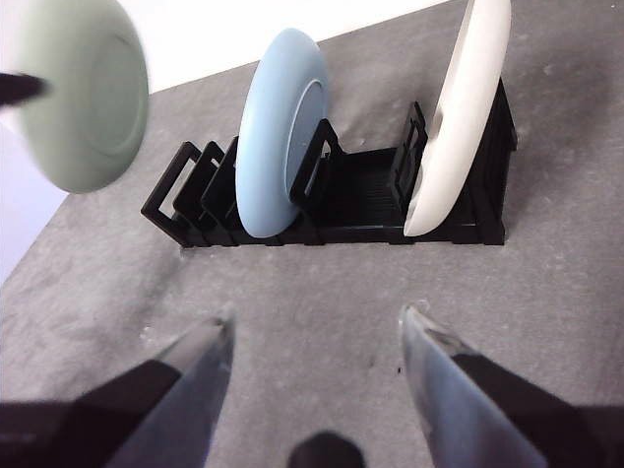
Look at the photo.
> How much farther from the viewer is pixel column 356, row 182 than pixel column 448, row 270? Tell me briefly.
11.2 cm, approximately.
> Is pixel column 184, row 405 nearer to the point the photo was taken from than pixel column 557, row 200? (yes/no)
Yes.
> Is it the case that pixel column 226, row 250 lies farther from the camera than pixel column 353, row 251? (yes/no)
Yes.
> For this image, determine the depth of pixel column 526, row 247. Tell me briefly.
Looks like 35.1 cm.
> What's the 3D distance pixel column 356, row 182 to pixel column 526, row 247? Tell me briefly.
About 19.4 cm.
